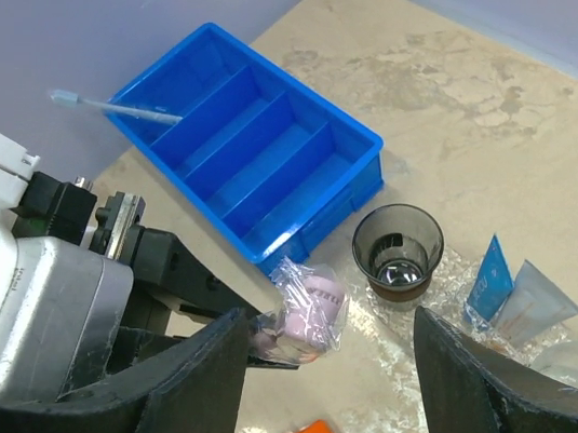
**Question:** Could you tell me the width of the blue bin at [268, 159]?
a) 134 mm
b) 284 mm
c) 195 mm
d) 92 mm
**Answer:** c

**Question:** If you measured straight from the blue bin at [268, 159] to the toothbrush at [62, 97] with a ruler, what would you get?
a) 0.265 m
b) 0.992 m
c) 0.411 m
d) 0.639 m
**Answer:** a

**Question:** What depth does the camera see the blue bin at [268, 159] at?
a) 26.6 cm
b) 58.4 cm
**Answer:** b

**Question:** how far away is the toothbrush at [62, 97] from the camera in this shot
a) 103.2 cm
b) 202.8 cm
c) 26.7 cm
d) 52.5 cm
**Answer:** d

